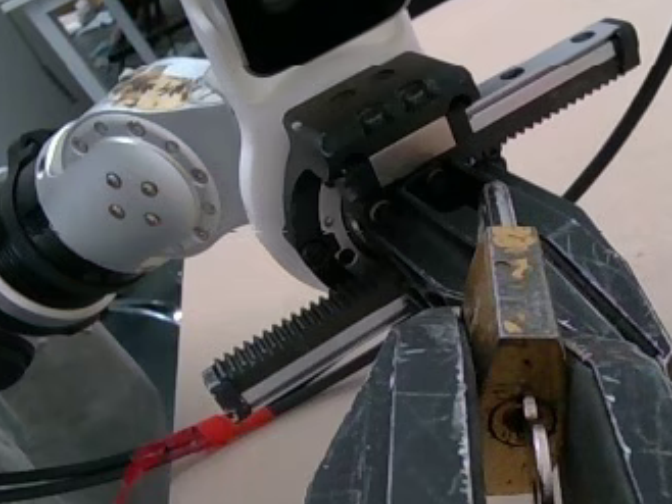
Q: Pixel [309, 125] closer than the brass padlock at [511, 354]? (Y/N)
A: N
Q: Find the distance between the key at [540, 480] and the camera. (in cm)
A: approximately 8.0 cm
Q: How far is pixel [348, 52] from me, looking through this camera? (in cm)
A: approximately 18.1 cm
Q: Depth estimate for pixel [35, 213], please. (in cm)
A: approximately 29.0 cm
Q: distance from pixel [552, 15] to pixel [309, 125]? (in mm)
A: approximately 427 mm
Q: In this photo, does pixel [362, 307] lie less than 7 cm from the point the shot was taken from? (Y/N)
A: N
